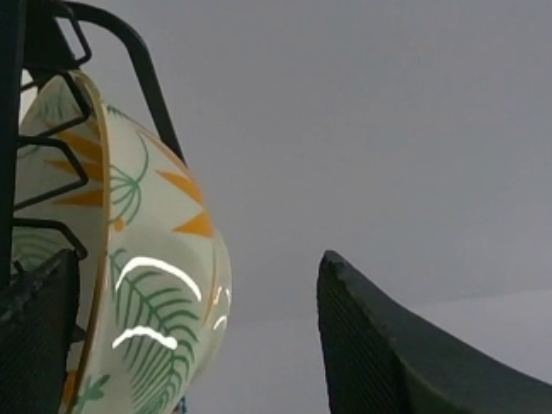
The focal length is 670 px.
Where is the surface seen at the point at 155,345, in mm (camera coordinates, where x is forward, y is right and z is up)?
(144, -26, -30)

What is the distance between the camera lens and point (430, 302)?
1229 mm

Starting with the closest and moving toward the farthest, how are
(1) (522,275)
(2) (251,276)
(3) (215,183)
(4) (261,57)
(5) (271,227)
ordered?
(4) (261,57) → (3) (215,183) → (5) (271,227) → (2) (251,276) → (1) (522,275)

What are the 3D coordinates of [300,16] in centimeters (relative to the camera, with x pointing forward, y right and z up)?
(62.6, 2.3, 18.1)

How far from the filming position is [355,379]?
107mm

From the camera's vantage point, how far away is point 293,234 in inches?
37.97

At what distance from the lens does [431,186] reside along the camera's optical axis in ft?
2.95

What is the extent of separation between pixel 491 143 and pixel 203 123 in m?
0.36

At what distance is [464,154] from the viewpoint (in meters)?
0.84

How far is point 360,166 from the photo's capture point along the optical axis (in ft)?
2.75

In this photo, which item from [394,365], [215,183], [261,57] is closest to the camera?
[394,365]

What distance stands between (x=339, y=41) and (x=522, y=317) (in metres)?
0.78

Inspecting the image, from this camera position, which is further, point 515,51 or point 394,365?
point 515,51

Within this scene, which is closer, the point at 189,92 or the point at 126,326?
the point at 126,326

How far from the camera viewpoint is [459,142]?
81.9 cm

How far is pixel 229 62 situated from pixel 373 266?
1.702ft

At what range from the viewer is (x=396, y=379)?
0.271 ft

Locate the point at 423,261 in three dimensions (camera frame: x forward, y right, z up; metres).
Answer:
(1.084, 0.234, -0.086)

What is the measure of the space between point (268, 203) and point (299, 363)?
0.40m

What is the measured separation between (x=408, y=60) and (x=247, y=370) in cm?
66.7

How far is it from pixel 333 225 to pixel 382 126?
0.22 metres

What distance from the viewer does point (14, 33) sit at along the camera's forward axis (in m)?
0.17

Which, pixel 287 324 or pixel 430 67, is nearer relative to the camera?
pixel 430 67
